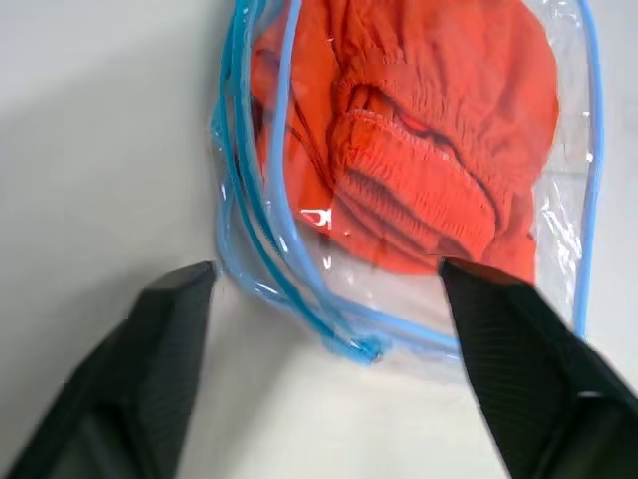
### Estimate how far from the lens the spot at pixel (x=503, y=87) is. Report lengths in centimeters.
17.4 centimeters

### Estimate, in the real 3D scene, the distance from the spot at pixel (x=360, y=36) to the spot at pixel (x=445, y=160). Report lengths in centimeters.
5.2 centimeters

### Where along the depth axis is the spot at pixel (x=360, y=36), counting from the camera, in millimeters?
135 millimeters

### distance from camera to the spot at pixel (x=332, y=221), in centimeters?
13.1 centimeters

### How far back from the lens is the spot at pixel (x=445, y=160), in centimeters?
14.2 centimeters

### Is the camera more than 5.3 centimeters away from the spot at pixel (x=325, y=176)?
yep

